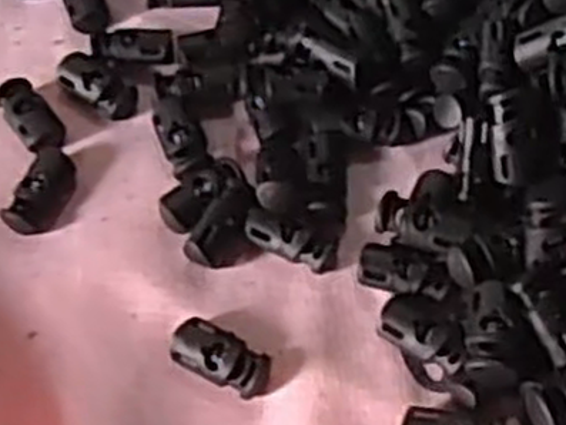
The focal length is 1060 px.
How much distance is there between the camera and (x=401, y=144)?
1.103 feet

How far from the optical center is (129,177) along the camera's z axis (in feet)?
1.09

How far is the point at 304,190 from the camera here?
12.52 inches

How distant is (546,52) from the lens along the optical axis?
12.47 inches

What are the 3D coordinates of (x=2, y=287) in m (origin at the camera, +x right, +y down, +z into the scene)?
(-0.083, 0.022, 0.310)

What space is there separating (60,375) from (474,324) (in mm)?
114

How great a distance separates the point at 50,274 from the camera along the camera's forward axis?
31.1 centimetres

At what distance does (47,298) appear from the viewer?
1.007ft

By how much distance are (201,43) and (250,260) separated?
7.9 cm

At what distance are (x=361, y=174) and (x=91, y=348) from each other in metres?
0.10

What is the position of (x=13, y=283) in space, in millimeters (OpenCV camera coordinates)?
(-80, 21, 310)

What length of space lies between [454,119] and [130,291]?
0.356ft

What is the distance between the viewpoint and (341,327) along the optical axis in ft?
0.99

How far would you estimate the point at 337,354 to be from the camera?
297 mm

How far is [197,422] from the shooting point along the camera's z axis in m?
0.29

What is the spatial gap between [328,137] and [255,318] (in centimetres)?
6.4

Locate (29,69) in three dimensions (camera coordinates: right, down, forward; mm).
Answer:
(-85, -48, 354)

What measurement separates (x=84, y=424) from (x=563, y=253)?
5.38 inches
